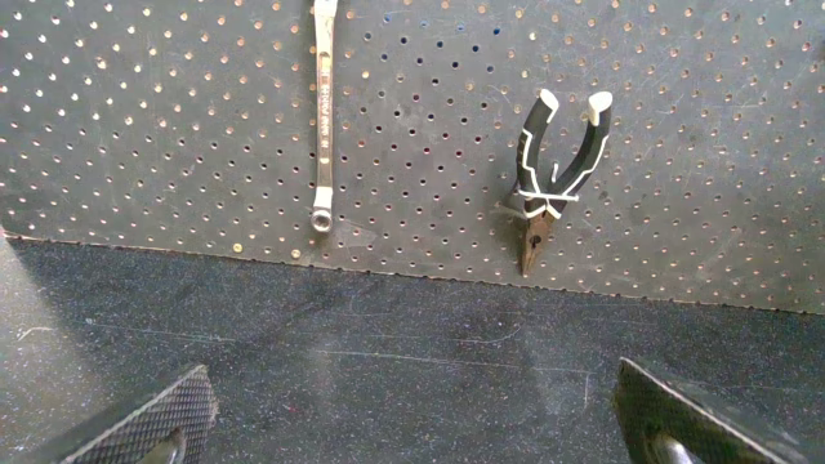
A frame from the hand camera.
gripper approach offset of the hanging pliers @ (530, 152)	22 cm
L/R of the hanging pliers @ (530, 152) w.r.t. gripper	right
